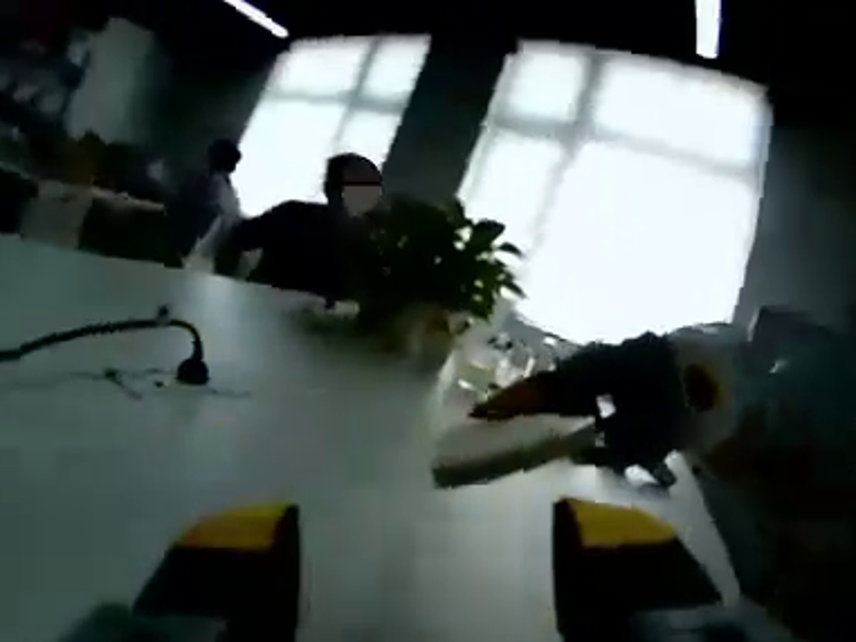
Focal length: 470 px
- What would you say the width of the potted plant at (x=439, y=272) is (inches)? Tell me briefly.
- For the potted plant at (x=439, y=272), the width is 14.5 in.
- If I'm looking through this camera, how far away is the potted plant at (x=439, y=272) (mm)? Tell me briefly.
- The potted plant at (x=439, y=272) lies at roughly 1022 mm from the camera.
